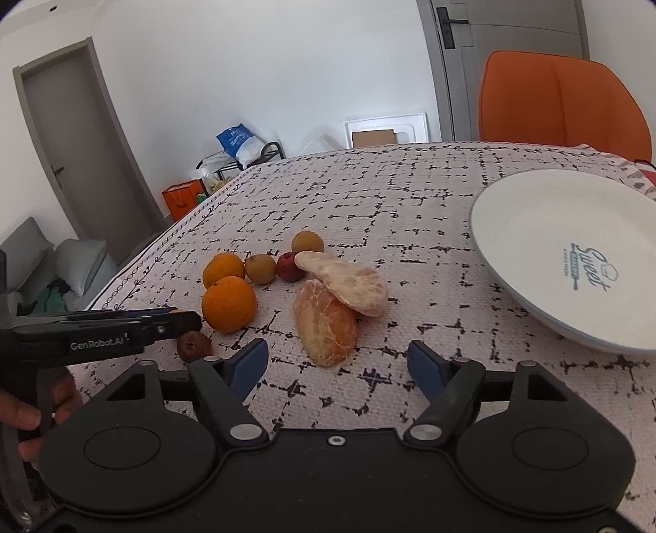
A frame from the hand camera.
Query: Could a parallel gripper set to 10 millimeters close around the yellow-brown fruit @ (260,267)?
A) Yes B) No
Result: B
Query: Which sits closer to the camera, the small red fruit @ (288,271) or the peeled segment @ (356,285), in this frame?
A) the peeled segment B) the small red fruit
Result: A
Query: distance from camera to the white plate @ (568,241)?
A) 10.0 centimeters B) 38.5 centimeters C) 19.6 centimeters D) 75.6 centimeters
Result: C
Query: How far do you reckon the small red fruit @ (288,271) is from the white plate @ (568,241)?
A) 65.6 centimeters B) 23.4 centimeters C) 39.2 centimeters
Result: B
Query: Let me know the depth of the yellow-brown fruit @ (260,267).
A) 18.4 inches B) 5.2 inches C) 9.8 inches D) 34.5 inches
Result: C
